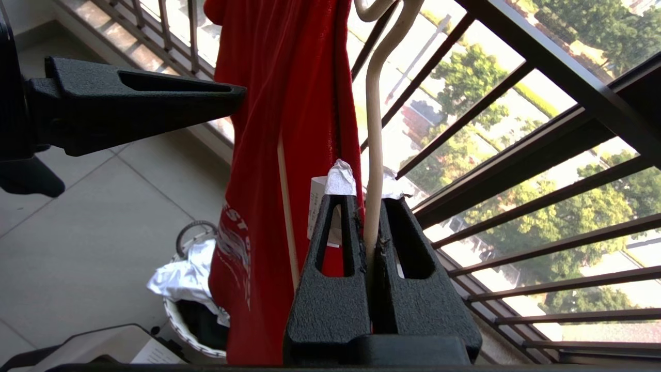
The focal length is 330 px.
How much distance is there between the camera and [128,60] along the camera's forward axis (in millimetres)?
1305

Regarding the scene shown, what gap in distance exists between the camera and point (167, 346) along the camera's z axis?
37.31 inches

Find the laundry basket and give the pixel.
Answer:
[176,316]

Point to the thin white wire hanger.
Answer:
(372, 155)
